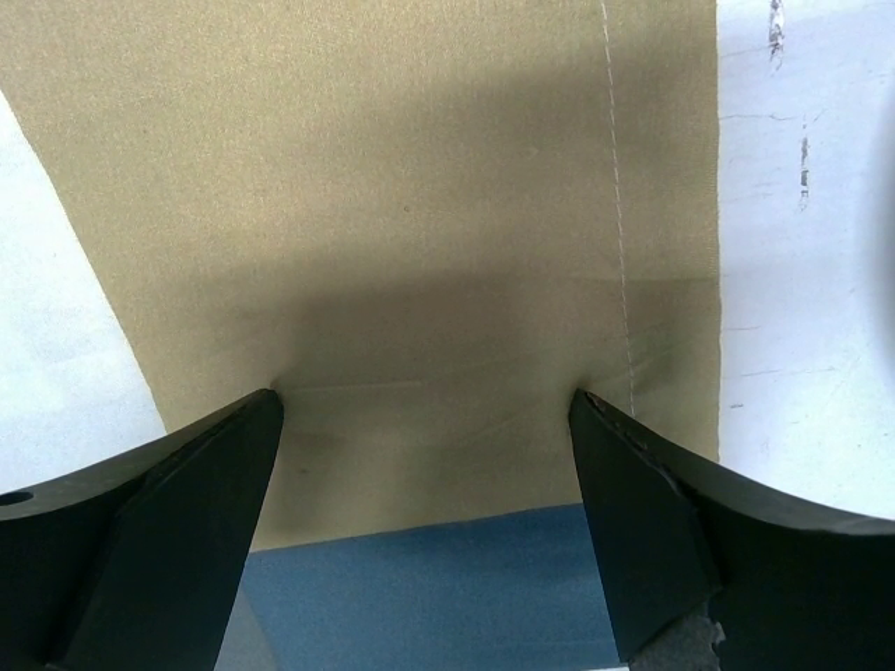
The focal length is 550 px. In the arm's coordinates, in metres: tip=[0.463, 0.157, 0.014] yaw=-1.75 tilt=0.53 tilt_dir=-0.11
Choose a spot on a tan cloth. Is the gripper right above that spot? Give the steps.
Tan cloth: at (346, 203)
Spot straight below the gripper: (424, 404)
Offset right in the picture: about -0.018 m
Offset up in the picture: about 0.054 m
Picture right, in the arm's axes = (cos(yaw), sin(yaw)) = (cos(-1.75), sin(-1.75)) = (-0.178, -0.984)
Picture up, in the arm's axes = (-sin(yaw), cos(yaw)) = (0.984, -0.178)
Move = offset right * picture right + offset up * picture up = -0.018 * (-0.178, -0.984) + 0.054 * (0.984, -0.178) = (0.056, 0.008) m
Target = tip + move = (0.463, 0.157) + (0.056, 0.008) = (0.519, 0.165) m
Distance to move = sqrt(0.056^2 + 0.008^2) = 0.057 m
Lined up (within 0.02 m)? 0.057 >= 0.02, so no
